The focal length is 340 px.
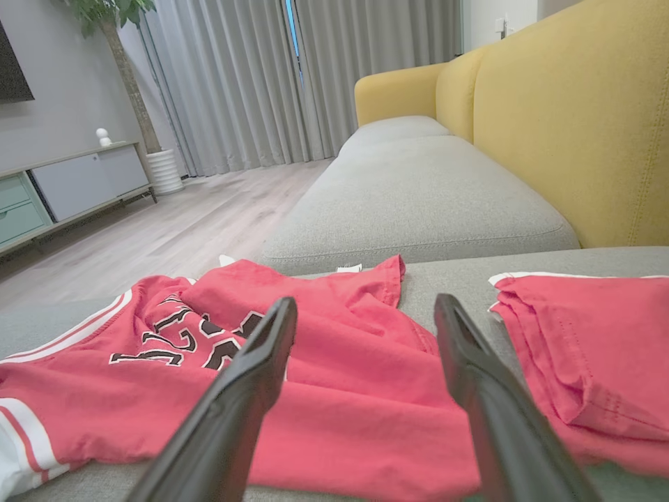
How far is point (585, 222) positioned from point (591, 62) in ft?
0.814

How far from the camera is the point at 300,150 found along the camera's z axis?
364.1 cm

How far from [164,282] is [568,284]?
0.411 metres

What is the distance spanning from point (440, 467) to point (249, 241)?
1607 mm

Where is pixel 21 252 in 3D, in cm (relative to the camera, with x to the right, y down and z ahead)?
(-196.5, 0.8, 225.3)

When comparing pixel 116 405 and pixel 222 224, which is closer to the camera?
pixel 116 405

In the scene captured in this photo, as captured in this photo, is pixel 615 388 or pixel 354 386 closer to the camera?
pixel 615 388

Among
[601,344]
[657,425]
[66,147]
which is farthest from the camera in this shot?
[66,147]

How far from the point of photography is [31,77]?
7.787 ft

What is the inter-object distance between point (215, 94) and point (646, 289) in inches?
154.83

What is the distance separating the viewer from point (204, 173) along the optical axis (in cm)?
388.4

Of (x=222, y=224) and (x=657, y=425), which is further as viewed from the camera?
(x=222, y=224)

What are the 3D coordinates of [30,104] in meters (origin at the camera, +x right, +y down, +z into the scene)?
(-1.954, -0.937, 2.349)

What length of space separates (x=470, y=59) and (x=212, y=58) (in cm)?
277.7

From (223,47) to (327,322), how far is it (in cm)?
382.7

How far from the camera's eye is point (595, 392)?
0.484ft

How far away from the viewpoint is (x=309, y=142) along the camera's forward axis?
11.791 feet

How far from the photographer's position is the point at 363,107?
2.628 metres

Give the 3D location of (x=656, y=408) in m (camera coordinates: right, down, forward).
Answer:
(0.151, 0.073, 0.141)

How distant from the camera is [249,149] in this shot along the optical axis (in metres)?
3.731

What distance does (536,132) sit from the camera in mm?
736

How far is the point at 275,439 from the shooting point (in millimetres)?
191

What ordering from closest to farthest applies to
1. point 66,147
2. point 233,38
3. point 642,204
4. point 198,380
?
point 198,380 → point 642,204 → point 66,147 → point 233,38
